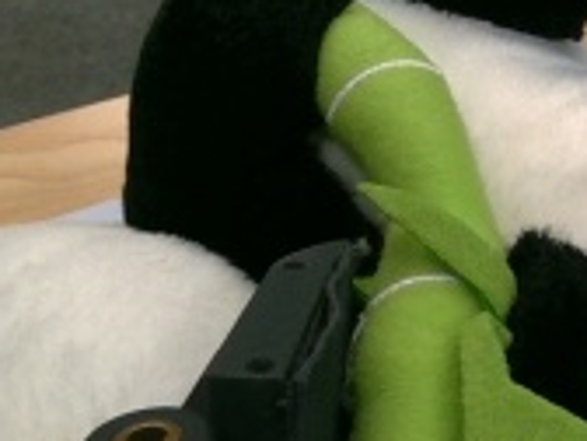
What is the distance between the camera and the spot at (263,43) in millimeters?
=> 145 mm.
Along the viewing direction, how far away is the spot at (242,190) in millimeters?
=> 156 mm.
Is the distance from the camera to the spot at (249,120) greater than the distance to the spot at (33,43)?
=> No.
